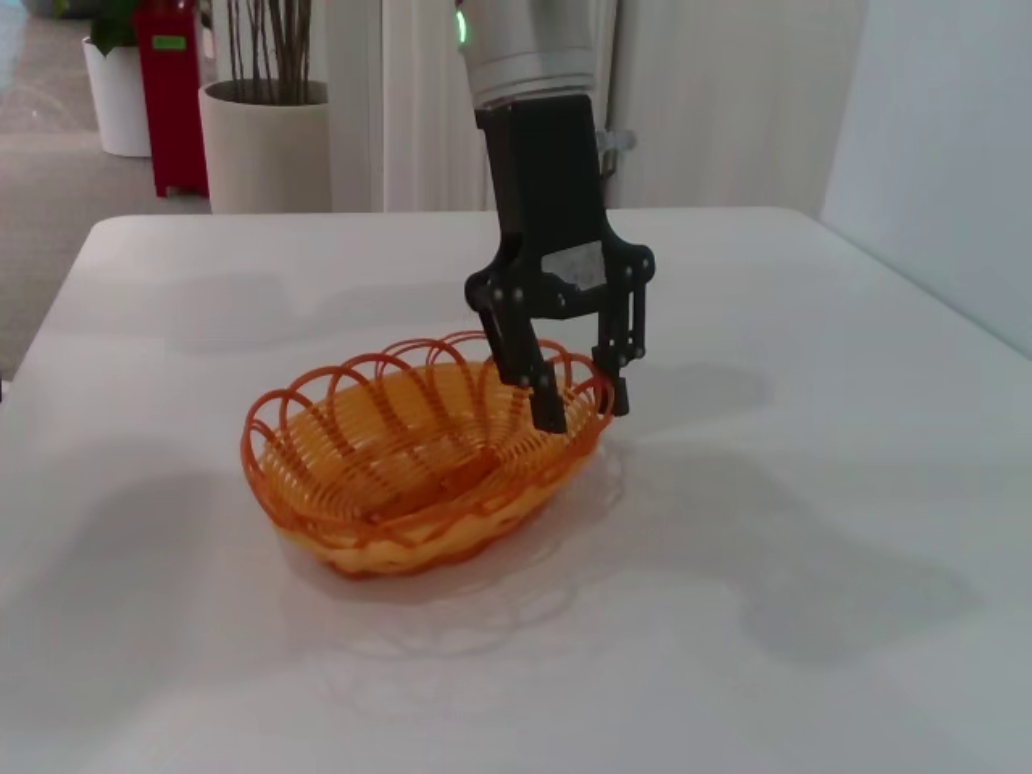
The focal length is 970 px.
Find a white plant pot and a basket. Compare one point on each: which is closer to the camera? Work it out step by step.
White plant pot: pixel (116, 76), depth ≈ 333.8 cm
Basket: pixel (413, 460), depth ≈ 45.0 cm
Depths: 45.0 < 333.8
Closer to the camera: basket
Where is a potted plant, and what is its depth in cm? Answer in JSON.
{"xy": [263, 116], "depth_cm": 235.5}
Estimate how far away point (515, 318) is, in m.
0.39
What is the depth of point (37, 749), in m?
0.31
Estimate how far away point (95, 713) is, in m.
0.32
